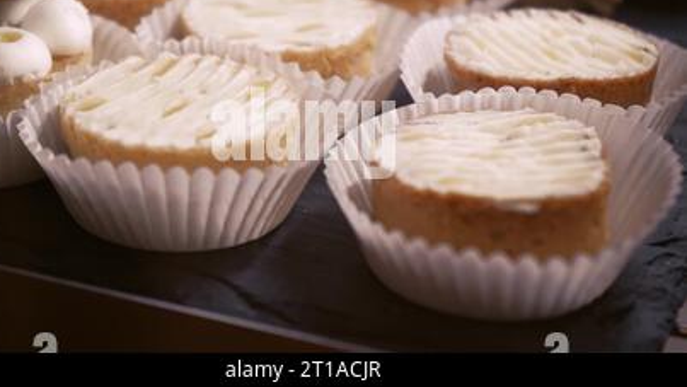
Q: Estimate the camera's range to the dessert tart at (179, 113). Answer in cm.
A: 52.2 cm
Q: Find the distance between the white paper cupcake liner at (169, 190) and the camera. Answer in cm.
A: 49.4 cm
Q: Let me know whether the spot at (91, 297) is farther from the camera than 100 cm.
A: nope
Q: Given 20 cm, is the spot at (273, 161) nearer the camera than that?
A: nope
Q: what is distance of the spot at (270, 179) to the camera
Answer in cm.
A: 50.1 cm
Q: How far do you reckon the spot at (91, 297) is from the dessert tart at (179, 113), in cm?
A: 6.9 cm
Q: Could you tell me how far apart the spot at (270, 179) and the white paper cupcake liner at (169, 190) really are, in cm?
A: 3.1 cm
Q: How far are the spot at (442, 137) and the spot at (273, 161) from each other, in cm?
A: 5.3 cm
